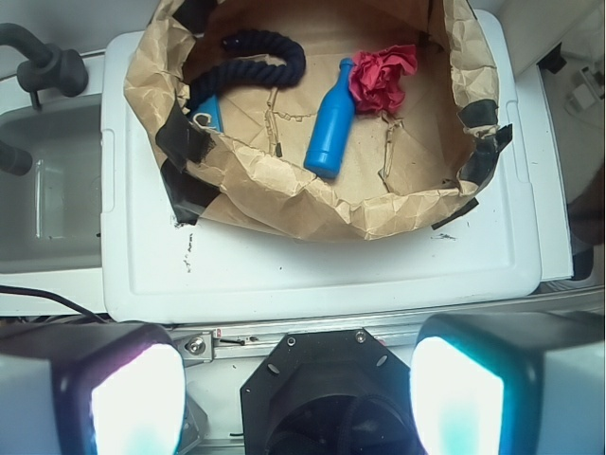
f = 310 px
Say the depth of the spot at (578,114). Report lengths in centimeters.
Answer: 29.4 centimeters
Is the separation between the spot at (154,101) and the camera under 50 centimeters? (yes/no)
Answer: Yes
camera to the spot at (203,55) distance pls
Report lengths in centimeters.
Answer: 29.0 centimeters
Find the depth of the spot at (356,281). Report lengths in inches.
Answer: 11.2 inches
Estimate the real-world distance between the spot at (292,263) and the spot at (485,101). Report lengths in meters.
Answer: 0.192 meters
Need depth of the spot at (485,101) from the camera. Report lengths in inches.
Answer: 7.6 inches
